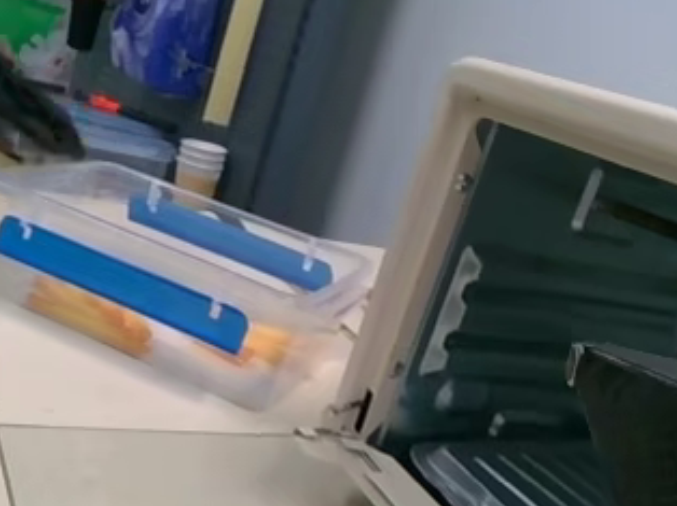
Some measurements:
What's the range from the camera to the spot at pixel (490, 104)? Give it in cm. 31.1 cm.
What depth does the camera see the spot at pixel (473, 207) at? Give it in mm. 337 mm.
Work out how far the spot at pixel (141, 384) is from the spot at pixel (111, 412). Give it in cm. 3.6 cm.
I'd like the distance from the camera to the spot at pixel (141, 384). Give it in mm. 446 mm.
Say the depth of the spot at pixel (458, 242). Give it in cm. 33.9 cm.
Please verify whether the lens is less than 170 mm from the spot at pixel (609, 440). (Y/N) Y.
